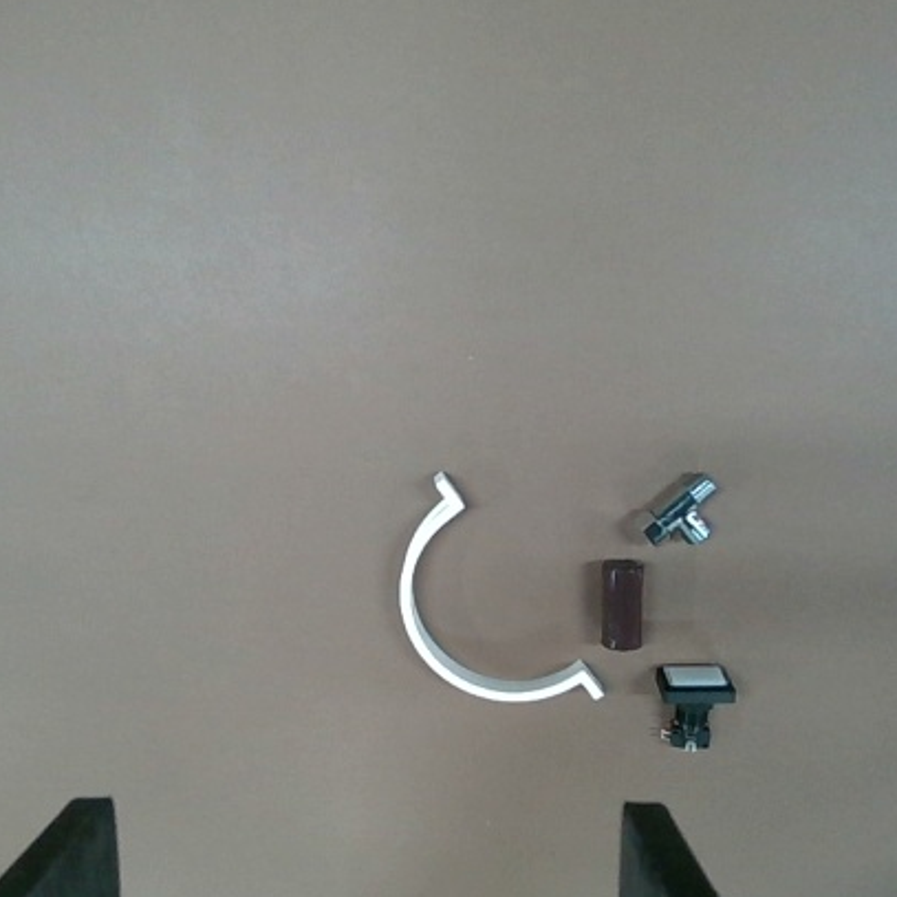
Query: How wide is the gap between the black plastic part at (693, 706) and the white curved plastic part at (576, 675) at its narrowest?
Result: 39 mm.
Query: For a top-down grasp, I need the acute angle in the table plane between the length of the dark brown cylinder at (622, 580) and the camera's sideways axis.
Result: 88°.
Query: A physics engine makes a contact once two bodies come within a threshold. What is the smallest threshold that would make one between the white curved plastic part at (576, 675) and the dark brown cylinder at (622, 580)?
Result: 20 mm.
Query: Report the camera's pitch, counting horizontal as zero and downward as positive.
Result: 82°.
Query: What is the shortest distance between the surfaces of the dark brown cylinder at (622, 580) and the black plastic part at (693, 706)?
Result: 29 mm.
